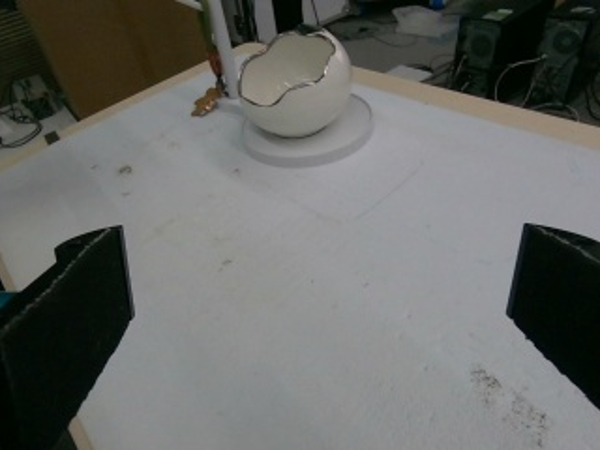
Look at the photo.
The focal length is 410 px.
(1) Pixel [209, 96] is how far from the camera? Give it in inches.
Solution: 24.0 inches or so.
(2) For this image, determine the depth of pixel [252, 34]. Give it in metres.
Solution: The camera is 1.630 metres from pixel [252, 34].
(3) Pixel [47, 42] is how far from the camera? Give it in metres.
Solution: About 1.771 metres from the camera.
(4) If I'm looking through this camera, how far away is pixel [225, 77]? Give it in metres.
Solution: Looks like 0.574 metres.
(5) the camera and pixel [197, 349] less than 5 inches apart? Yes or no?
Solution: No
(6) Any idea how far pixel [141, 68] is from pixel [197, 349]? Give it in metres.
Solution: Around 2.085 metres, point to point.
